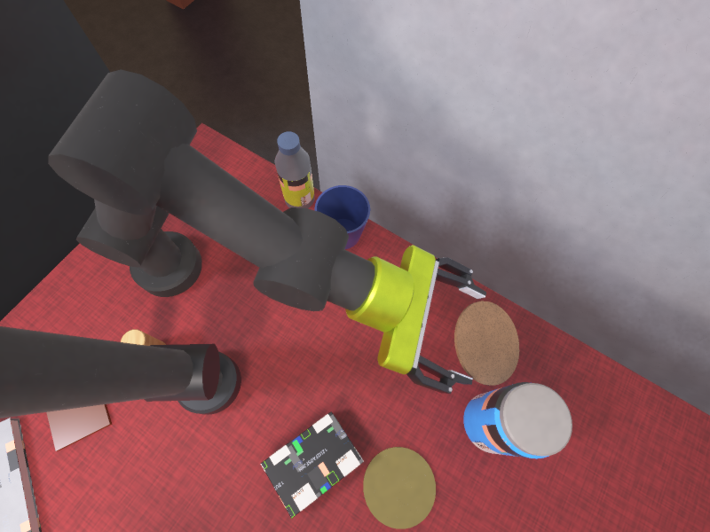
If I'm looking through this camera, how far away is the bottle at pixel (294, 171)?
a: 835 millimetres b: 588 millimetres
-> b
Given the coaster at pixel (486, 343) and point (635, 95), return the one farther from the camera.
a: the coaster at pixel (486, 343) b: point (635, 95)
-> b
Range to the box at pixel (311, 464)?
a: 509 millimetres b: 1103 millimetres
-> a
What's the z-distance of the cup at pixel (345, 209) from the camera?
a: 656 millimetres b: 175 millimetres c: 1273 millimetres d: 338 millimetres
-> a
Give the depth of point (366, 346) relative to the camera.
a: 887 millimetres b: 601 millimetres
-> b
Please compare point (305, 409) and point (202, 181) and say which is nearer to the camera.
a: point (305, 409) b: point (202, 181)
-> b
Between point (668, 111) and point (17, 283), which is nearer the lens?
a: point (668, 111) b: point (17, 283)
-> a
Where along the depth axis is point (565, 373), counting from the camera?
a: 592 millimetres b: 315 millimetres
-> a
